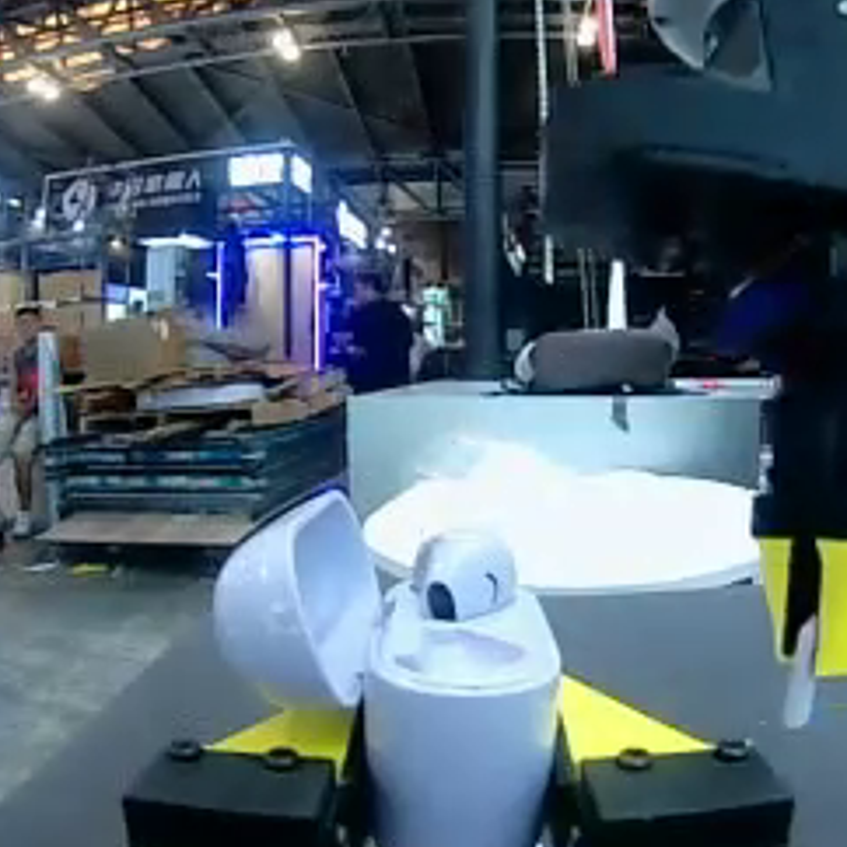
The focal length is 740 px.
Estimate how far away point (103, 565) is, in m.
2.82
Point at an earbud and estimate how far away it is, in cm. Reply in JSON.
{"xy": [467, 572], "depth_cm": 9.8}
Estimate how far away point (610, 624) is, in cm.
57.7
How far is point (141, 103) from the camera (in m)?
5.39
